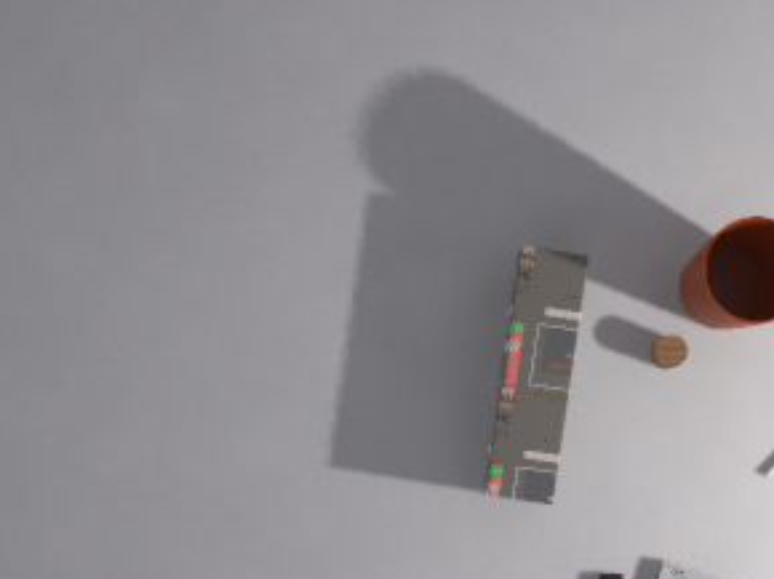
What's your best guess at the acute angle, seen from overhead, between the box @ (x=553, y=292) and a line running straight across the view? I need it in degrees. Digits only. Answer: 82
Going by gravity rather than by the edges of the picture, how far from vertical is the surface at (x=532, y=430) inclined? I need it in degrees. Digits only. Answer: 90
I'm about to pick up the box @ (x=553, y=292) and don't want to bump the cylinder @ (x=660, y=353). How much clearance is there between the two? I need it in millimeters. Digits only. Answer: 60
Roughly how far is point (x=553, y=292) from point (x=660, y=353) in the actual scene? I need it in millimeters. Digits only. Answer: 95
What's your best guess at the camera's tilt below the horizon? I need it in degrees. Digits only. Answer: 83
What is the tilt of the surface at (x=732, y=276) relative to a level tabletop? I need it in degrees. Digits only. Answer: 0
